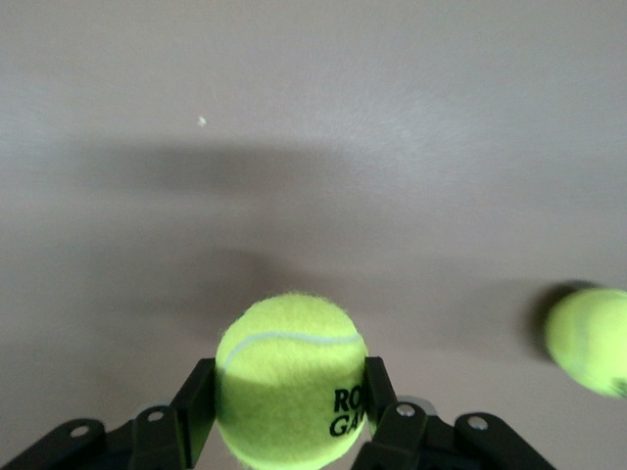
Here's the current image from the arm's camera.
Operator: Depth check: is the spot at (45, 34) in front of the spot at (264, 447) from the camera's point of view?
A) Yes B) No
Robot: B
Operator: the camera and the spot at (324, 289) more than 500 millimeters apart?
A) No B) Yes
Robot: A
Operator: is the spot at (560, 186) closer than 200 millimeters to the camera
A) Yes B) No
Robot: B
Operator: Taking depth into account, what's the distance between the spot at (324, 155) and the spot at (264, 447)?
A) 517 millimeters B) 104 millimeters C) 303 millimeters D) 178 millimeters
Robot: D
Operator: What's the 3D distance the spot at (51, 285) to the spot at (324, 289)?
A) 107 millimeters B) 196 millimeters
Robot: B
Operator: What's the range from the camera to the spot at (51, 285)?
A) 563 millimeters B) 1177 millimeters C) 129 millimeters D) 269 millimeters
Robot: D
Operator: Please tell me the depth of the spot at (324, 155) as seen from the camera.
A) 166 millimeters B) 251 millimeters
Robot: B
